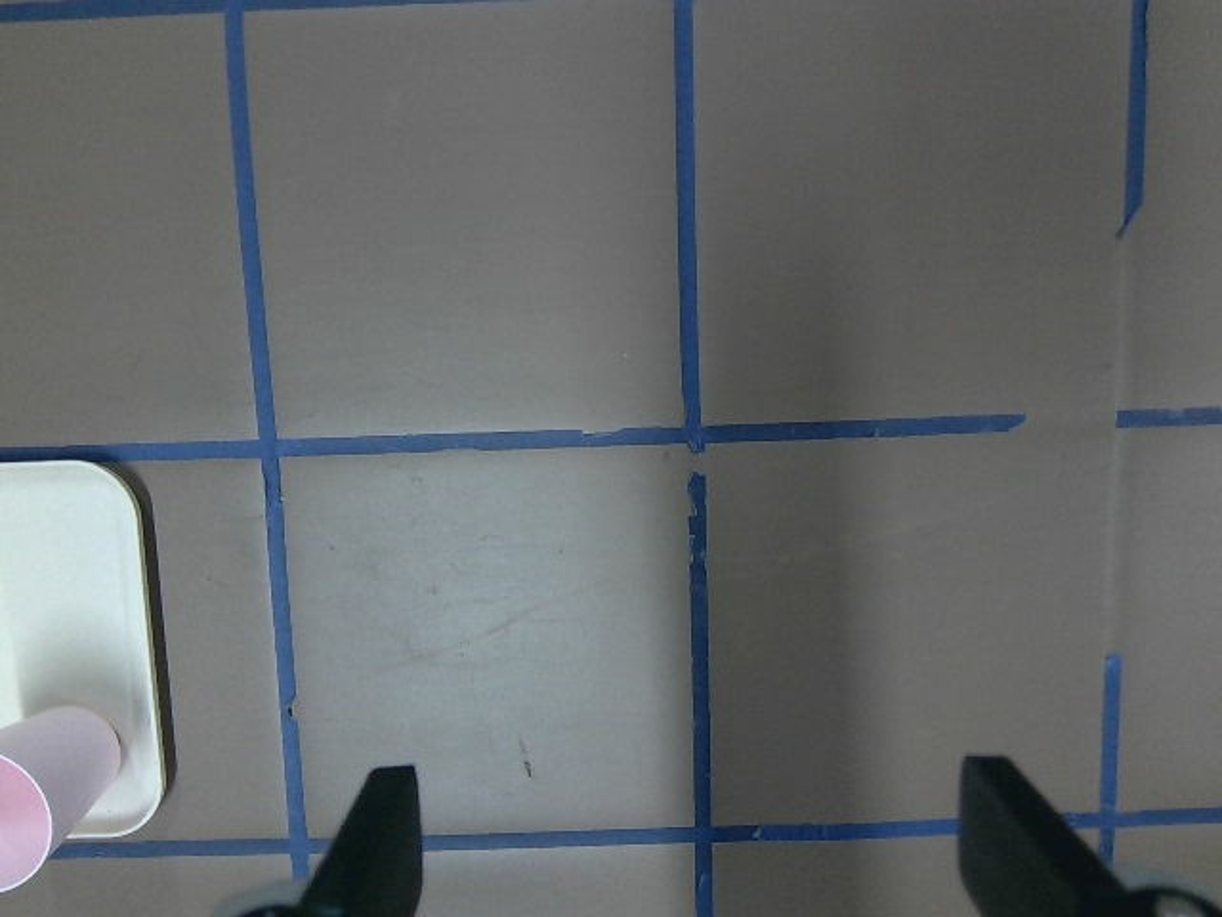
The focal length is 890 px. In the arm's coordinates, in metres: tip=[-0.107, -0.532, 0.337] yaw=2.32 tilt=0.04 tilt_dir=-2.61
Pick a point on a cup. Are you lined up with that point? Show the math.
Cup: pixel (58, 753)
Where the gripper would land: (638, 516)
Gap right in the picture ~ -0.308 m
Gap up in the picture ~ -0.111 m
Picture right, in the arm's axes = (cos(yaw), sin(yaw)) = (cos(2.32), sin(2.32)) = (-0.681, 0.732)
Picture up, in the arm's axes = (-sin(yaw), cos(yaw)) = (-0.732, -0.681)
Move = gap right * picture right + gap up * picture up = -0.308 * (-0.681, 0.732) + (-0.111) * (-0.732, -0.681) = (0.291, -0.150) m
Target = tip + move = (-0.107, -0.532) + (0.291, -0.150) = (0.184, -0.682) m
Distance to move = sqrt(0.291**2 + (-0.150)**2) = 0.327 m
Lined up (within 0.02 m)? 0.327 >= 0.02, so no
